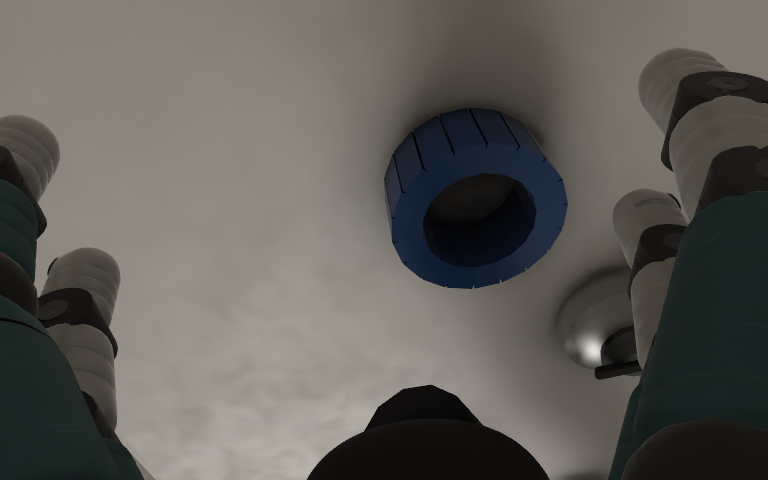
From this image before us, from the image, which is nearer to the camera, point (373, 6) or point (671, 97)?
point (671, 97)

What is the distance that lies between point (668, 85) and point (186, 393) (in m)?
0.333

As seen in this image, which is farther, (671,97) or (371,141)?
(371,141)

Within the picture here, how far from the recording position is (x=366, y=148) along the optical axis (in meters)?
0.258

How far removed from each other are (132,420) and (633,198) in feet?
1.149

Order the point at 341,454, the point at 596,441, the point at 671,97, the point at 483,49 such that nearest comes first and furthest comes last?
the point at 671,97 < the point at 341,454 < the point at 483,49 < the point at 596,441

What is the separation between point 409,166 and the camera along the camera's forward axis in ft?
0.782

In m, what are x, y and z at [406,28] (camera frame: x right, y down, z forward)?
(0.009, -0.088, 0.226)

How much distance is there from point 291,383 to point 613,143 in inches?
9.52

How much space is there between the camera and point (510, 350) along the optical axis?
35.8 cm

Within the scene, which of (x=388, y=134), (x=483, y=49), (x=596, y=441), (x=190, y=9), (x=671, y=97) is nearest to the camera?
(x=671, y=97)

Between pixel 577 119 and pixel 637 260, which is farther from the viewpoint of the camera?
pixel 577 119

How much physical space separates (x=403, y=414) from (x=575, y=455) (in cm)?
26.8

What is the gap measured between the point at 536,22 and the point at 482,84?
0.033 meters

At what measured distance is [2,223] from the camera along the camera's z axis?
0.086 meters

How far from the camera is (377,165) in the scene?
0.868ft

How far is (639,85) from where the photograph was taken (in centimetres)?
12.5

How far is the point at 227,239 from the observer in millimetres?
283

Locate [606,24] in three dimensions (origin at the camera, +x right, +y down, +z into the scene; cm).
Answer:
(9.5, -9.2, 23.3)

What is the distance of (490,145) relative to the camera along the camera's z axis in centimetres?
22.4

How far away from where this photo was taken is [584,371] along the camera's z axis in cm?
38.0

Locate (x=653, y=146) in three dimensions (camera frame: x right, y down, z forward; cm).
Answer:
(13.5, -4.7, 27.3)

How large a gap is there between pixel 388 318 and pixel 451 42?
0.166 m
